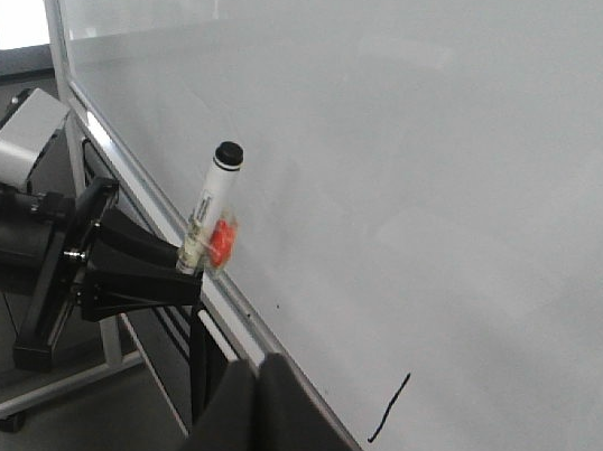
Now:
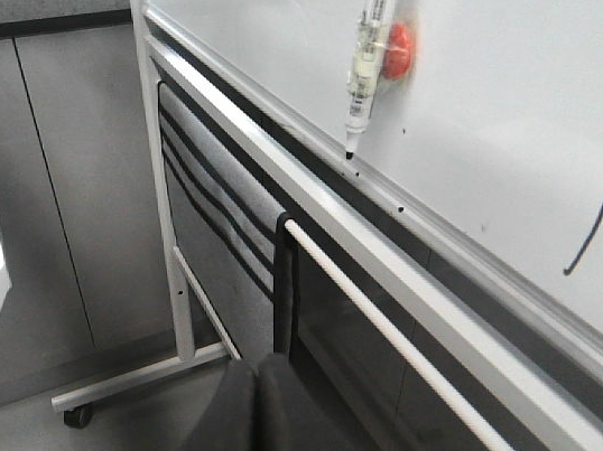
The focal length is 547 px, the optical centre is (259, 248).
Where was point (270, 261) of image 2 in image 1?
[187, 335]
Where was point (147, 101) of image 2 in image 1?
[71, 151]
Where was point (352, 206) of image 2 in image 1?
[248, 327]
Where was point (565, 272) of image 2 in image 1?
[368, 440]
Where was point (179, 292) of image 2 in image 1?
hidden
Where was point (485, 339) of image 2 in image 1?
out of view
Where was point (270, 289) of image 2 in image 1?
[187, 355]
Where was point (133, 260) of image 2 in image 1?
hidden
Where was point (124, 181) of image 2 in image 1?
hidden
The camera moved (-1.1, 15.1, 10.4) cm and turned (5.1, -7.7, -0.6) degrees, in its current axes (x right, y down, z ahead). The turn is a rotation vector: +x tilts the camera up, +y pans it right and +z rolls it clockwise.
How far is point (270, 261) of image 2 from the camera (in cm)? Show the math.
In image 1: (187, 335)
Lens distortion: small
Corrected for the turn = (187, 335) rotated by (-5.1, 7.7, 0.6) degrees = (259, 384)
Disparity in y = 384 - 261 = 123 px
Pixels from centre = 384 - 248 = 136 px
Depth = (focal length * move down - pixels from centre * move ahead) / disparity = (547 * 15.1 - 136 * 10.4) / 123 = (8259.7 - 1414.4) / 123 = 6845.3 / 123 = 55.7 cm
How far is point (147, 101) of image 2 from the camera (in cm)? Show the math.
In image 1: (71, 151)
Lens distortion: small
Corrected for the turn = (71, 151) rotated by (-5.1, 7.7, 0.6) degrees = (152, 202)
Disparity in y = 202 - 101 = 101 px
Pixels from centre = 202 - 248 = -46 px
Depth = (focal length * move down - pixels from centre * move ahead) / disparity = (547 * 15.1 - (-46) * 10.4) / 101 = (8259.7 - (-478.4)) / 101 = 8738.1 / 101 = 86.5 cm
